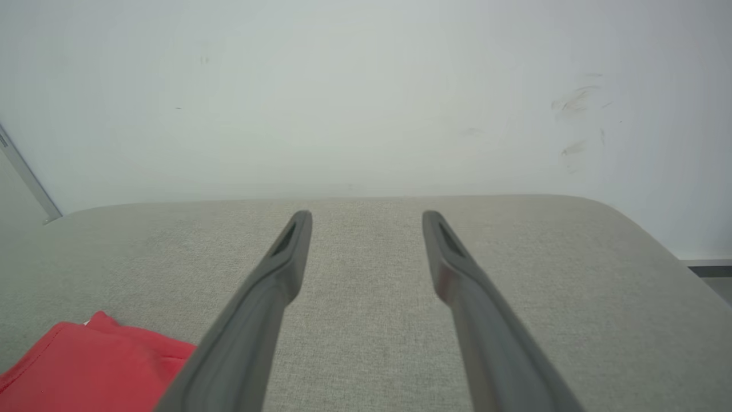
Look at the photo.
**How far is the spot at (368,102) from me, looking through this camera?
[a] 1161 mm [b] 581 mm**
b

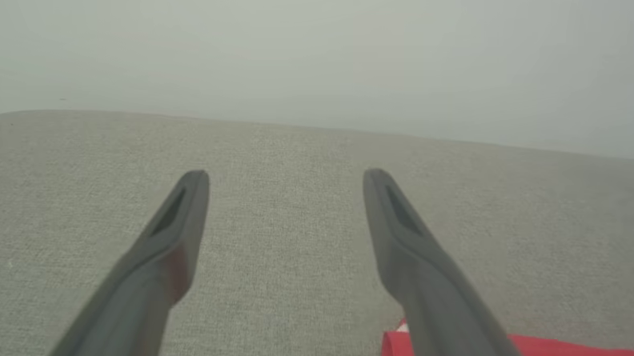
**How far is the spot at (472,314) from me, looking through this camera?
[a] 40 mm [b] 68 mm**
b

